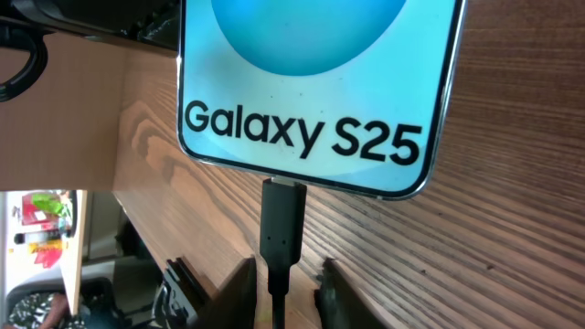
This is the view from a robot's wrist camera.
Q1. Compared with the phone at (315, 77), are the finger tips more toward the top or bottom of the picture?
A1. bottom

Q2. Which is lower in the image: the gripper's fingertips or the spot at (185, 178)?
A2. the gripper's fingertips

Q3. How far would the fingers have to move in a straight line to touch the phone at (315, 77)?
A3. ~61 mm

